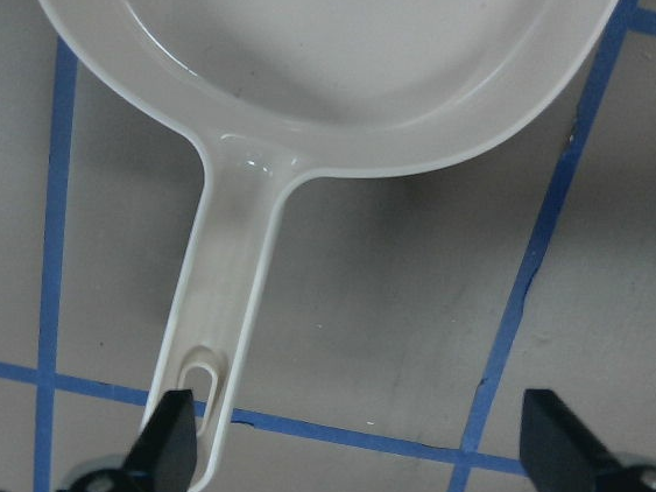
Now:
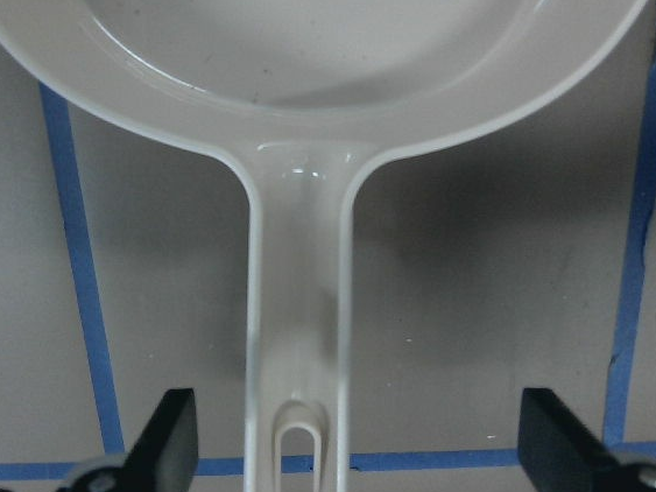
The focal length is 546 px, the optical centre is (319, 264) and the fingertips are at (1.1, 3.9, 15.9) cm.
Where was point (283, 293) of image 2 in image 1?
[217, 259]
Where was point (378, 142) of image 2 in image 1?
[318, 158]
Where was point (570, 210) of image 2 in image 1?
[473, 251]
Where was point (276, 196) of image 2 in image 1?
[228, 179]
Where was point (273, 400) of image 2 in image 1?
[186, 341]
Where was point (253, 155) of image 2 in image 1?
[216, 141]
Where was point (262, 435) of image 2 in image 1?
[172, 368]
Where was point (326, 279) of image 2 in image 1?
[251, 257]
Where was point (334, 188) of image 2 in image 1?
[275, 185]
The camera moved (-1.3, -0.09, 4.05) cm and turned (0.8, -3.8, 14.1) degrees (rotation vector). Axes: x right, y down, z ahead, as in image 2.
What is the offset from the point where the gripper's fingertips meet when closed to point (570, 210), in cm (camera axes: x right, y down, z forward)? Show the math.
Match in image 1: (473, 251)
Lens distortion: small
Corrected for the turn = (473, 251) rotated by (-0.8, 3.8, -14.1) degrees = (505, 216)
Disparity in x = 505 − 570 = -65 px
Pixels from centre = 505 − 319 = 186 px
Depth = (focal length × move right − pixels from centre × move ahead) ÷ disparity = (546 × (-1.3) − 186 × 4.05) ÷ (-65) = (-709.8 − 753.3) ÷ (-65) = -1463.1 ÷ (-65) = 22.5 cm
Right of the camera = (x − centre x) × depth ÷ focal length = (570 − 319) × 22.5 ÷ 546 = 10.3 cm
Down from the camera = (y − centre y) × depth ÷ focal length = (210 − 264) × 22.5 ÷ 546 = -2.2 cm
From the fingertips = (right, down, depth) − fingertips = (10.3, -2.2, 22.5) − (1.1, 3.9, 15.9) = (9.2, -6.1, 6.6) cm
Would the fingertips close on that exact spot? no
